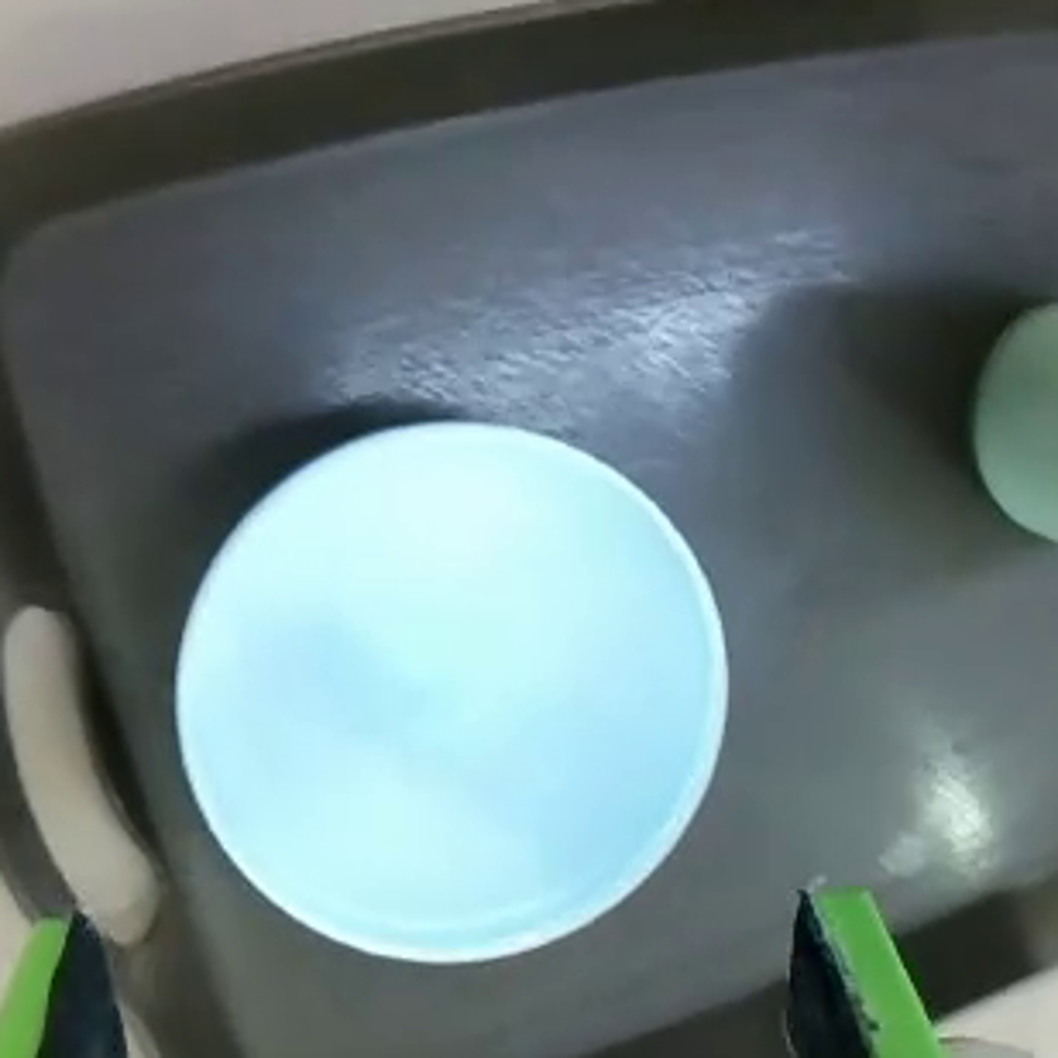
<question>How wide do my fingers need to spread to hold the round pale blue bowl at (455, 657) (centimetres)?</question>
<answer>11.5 cm</answer>
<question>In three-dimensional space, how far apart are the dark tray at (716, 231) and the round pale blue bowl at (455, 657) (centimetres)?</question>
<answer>12.4 cm</answer>
